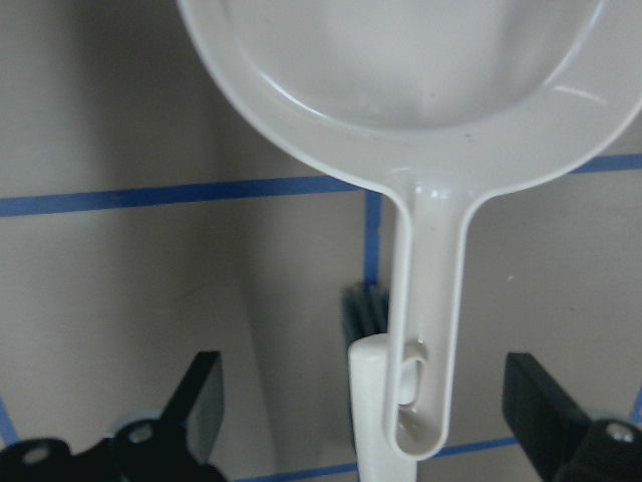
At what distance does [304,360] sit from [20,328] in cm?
16.4

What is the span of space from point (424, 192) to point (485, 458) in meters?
0.246

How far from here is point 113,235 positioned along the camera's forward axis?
0.808 feet

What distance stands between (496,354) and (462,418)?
0.187 feet

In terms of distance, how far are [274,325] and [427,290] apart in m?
0.099

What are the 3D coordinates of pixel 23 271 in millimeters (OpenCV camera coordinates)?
(-160, 17, 246)

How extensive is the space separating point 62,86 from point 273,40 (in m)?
0.100

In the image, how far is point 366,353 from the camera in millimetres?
252

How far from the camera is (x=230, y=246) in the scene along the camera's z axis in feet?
0.851

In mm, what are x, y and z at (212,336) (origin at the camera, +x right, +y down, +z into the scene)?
(-68, 58, 280)

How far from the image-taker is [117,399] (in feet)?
0.938

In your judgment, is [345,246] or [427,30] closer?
[427,30]

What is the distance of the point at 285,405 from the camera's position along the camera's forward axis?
1.015 feet

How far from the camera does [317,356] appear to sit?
29.9 cm

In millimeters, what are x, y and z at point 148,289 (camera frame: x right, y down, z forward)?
(-99, 28, 261)

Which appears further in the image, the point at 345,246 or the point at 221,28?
the point at 345,246

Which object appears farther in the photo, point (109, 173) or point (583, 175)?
point (583, 175)

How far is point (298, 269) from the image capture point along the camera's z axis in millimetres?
272

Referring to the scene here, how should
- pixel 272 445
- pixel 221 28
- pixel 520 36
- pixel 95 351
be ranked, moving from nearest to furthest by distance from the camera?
pixel 221 28, pixel 520 36, pixel 95 351, pixel 272 445

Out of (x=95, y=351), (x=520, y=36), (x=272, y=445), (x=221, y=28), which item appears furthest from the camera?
(x=272, y=445)

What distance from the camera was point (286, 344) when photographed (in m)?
0.291

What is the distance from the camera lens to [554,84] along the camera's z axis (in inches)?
9.92

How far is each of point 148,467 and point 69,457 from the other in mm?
18
